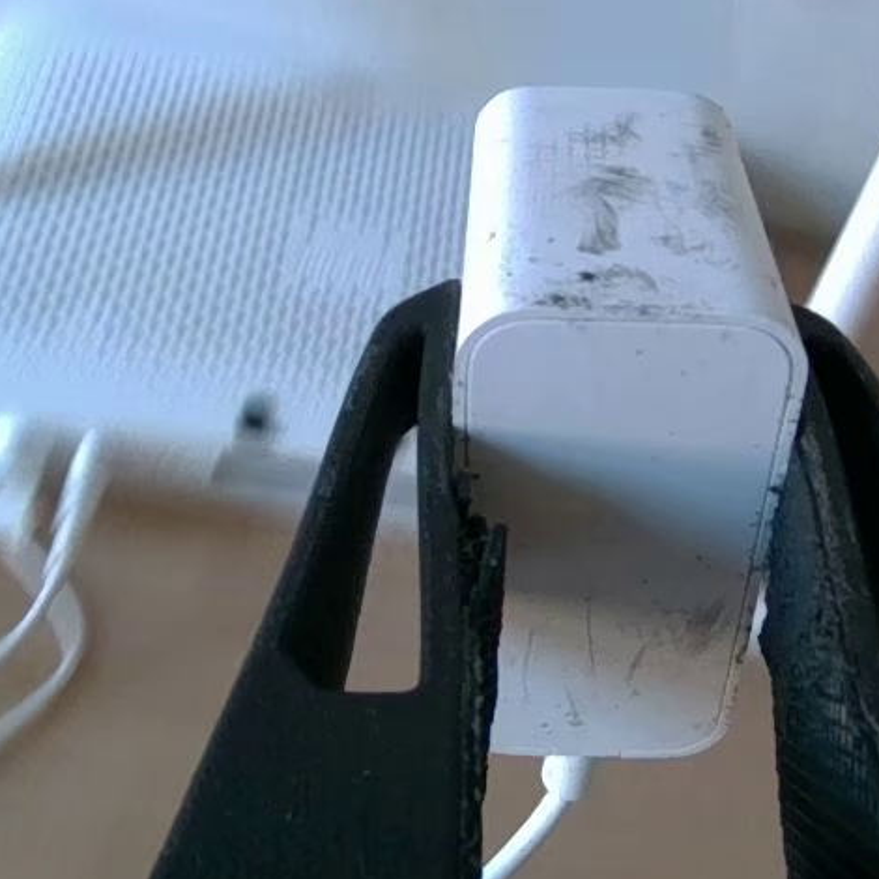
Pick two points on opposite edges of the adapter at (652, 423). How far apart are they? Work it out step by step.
True size ≈ 2.9 cm
Edges: (457, 423), (797, 423)
Apparent size = 797 - 457 = 340 px
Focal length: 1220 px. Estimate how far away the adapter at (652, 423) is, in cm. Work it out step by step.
Depth = focal length × true size / apparent size = 1220 × 2.9 / 340 = 10.4 cm
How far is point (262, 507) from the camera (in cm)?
30.3
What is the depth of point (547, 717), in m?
0.124
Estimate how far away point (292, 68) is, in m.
0.334
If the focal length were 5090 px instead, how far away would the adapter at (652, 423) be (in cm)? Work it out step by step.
Depth = focal length × true size / apparent size = 5090 × 2.9 / 340 = 43.4 cm
